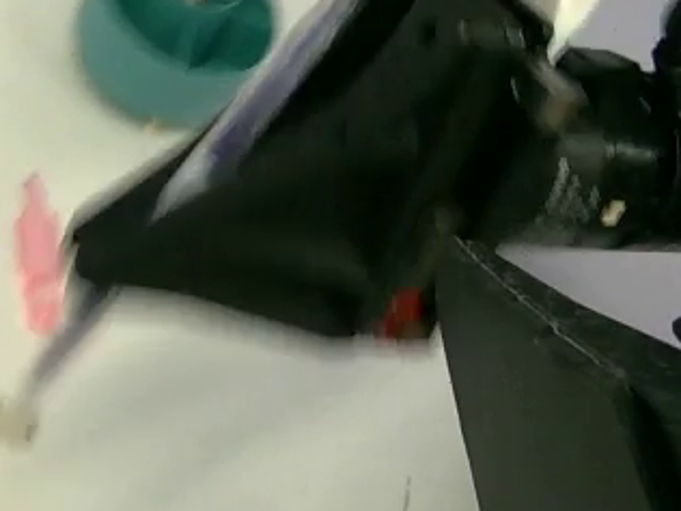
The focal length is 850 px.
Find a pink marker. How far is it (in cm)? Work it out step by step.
Location: (37, 225)
Opposite edges: (31, 175), (44, 334)
Span in pixels = √((44 - 31)² + (334 - 175)²) = 160 px
Actual span ≈ 11.7 cm
Distance from the camera = focal length × actual span / span in pixels = 850 × 11.7 / 160 = 62.2 cm
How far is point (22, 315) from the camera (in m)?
0.566
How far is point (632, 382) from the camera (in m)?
0.082
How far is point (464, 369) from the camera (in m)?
0.131
